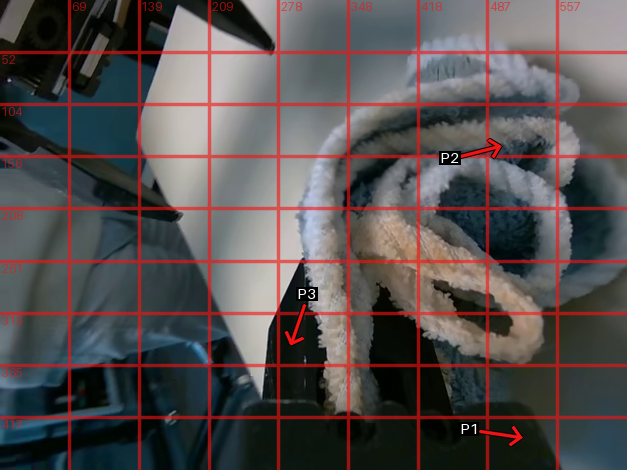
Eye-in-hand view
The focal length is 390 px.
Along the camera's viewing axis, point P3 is 0.082 meters out.
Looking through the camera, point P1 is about 0.057 meters away.
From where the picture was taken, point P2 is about 0.095 meters away.
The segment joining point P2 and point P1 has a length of 0.066 meters.
